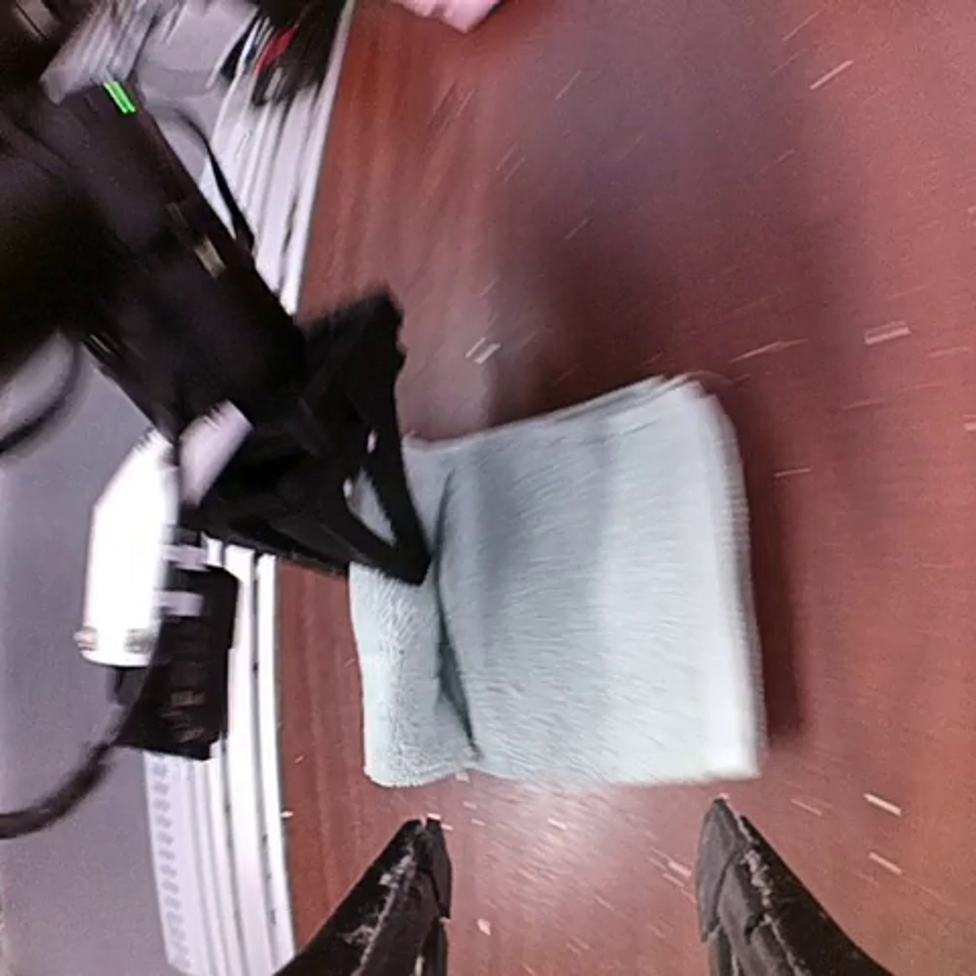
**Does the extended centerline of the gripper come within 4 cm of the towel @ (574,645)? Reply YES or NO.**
NO.

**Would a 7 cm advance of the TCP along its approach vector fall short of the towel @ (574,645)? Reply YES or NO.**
YES.

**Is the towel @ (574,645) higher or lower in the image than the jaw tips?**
Higher.

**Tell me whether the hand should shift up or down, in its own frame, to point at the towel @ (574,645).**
Down.

